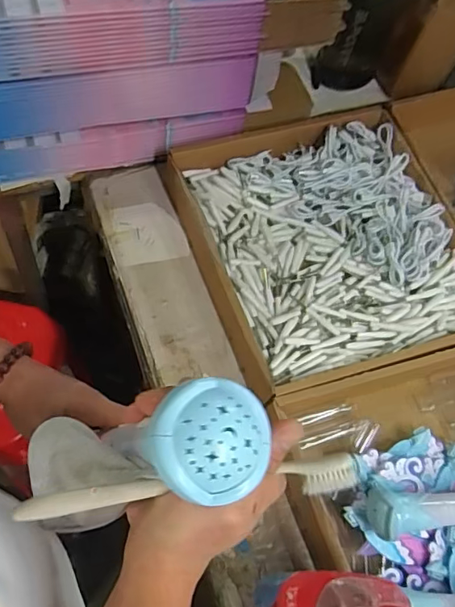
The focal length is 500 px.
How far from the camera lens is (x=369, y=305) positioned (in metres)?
0.730

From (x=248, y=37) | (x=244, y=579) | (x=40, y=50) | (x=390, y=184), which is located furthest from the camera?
(x=390, y=184)

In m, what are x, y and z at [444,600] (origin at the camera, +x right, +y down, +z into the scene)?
(0.217, 0.309, 0.521)

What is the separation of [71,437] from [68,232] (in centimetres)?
83.3

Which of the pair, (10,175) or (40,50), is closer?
(40,50)

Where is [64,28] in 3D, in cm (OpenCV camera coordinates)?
(-19.5, -30.9, 60.7)

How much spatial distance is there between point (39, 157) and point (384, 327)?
52.2cm

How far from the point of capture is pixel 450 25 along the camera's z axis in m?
0.855

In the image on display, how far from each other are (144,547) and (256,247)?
0.529 meters

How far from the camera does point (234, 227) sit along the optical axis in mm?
740

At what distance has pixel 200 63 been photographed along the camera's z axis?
2.304 feet

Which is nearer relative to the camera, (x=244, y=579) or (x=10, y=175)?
(x=244, y=579)

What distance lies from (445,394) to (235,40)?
521mm

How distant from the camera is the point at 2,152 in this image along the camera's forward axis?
2.240ft

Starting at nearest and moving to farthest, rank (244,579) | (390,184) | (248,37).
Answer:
(244,579), (248,37), (390,184)

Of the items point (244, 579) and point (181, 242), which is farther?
point (181, 242)

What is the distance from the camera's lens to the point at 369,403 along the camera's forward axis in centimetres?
66.4

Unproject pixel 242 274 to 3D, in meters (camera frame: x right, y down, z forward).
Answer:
(0.012, -0.031, 0.691)

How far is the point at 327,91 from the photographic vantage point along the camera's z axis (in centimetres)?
93.8

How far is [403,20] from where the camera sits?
869 millimetres

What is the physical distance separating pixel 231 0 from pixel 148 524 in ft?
2.076

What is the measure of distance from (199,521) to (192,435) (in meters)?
0.060

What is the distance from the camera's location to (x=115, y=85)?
679mm
